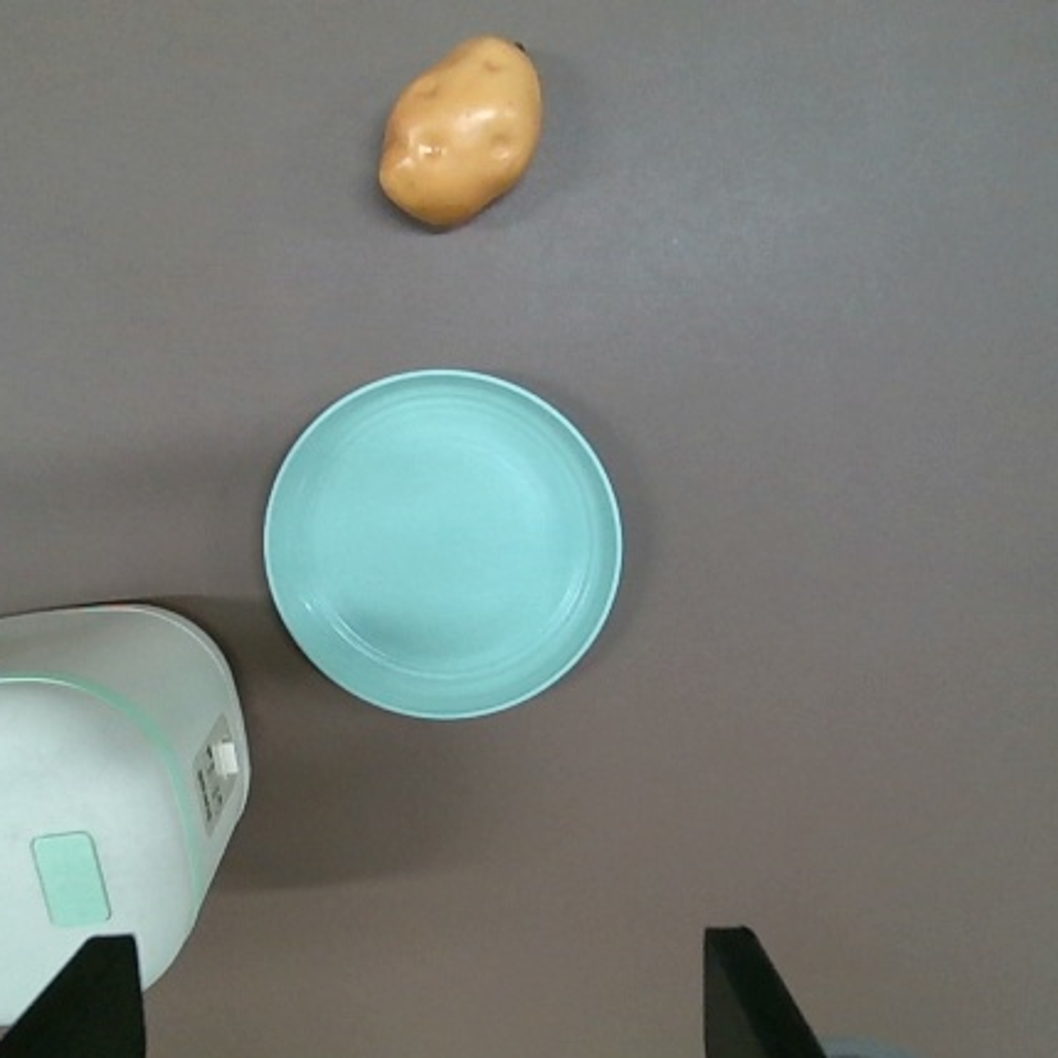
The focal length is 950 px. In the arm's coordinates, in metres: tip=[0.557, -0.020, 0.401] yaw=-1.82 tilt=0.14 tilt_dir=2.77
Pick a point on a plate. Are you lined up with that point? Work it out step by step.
Plate: at (445, 536)
Where the gripper would land: (488, 496)
Offset right in the image ≈ -0.025 m
Offset up in the image ≈ -0.023 m
Image right, in the arm's axes = (cos(yaw), sin(yaw)) = (cos(-1.82), sin(-1.82)) = (-0.247, -0.969)
Image up, in the arm's axes = (-sin(yaw), cos(yaw)) = (0.969, -0.247)
Move = offset right · image right + offset up · image up = -0.025 · (-0.247, -0.969) + (-0.023) · (0.969, -0.247) = (-0.016, 0.030) m
New position = tip + move = (0.557, -0.020) + (-0.016, 0.030) = (0.541, 0.010) m
Length of the move = √((-0.016)² + 0.030²) = 0.034 m
Lined up (within 0.02 m)? 0.034 ≥ 0.02, so no
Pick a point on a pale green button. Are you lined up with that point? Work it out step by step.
Pale green button: at (67, 857)
Where the gripper would land: (488, 496)
Offset right in the image ≈ -0.177 m
Offset up in the image ≈ -0.119 m
Image right, in the arm's axes = (cos(yaw), sin(yaw)) = (cos(-1.82), sin(-1.82)) = (-0.247, -0.969)
Image up, in the arm's axes = (-sin(yaw), cos(yaw)) = (0.969, -0.247)
Move = offset right · image right + offset up · image up = -0.177 · (-0.247, -0.969) + (-0.119) · (0.969, -0.247) = (-0.072, 0.201) m
New position = tip + move = (0.557, -0.020) + (-0.072, 0.201) = (0.485, 0.181) m
Length of the move = √((-0.072)² + 0.201²) = 0.214 m
Lined up (within 0.02 m)? 0.214 ≥ 0.02, so no
